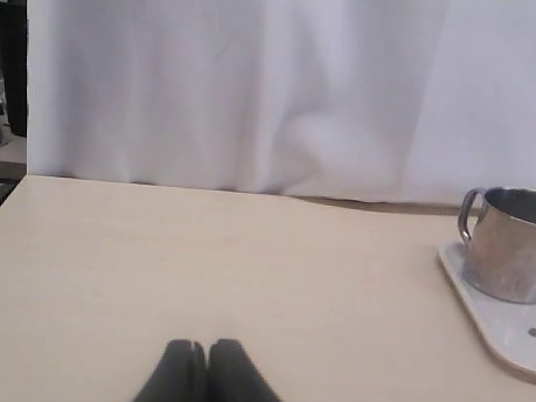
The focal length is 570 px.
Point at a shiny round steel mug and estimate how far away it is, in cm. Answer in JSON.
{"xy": [519, 242], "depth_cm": 49.7}
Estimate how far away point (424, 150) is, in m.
0.660
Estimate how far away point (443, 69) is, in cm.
61.3
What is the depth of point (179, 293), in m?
0.519
